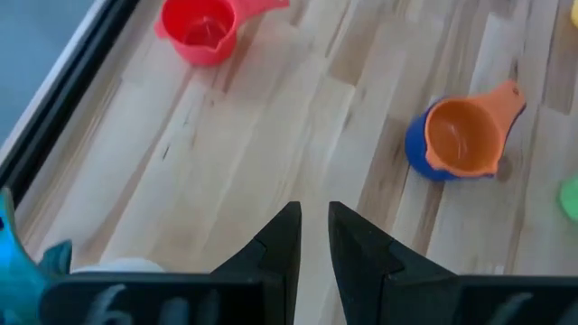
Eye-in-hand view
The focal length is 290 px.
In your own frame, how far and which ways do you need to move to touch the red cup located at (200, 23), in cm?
11.6 cm to the left, 9.5 cm up, 27.2 cm forward
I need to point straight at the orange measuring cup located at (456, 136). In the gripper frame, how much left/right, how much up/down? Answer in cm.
18.0 cm to the right, 2.8 cm down
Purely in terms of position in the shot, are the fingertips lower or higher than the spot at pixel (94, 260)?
Higher
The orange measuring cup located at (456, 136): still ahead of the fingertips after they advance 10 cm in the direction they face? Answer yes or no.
Yes
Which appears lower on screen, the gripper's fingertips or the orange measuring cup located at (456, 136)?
The gripper's fingertips
